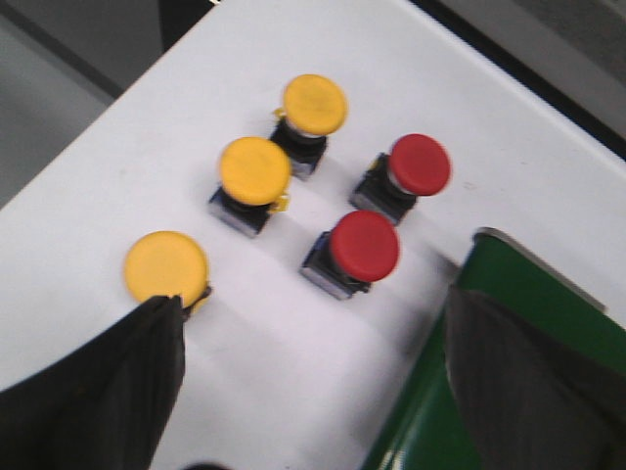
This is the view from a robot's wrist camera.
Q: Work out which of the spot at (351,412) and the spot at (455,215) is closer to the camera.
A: the spot at (351,412)
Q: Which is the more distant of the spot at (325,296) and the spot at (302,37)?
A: the spot at (302,37)
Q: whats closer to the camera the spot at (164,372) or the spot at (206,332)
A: the spot at (164,372)
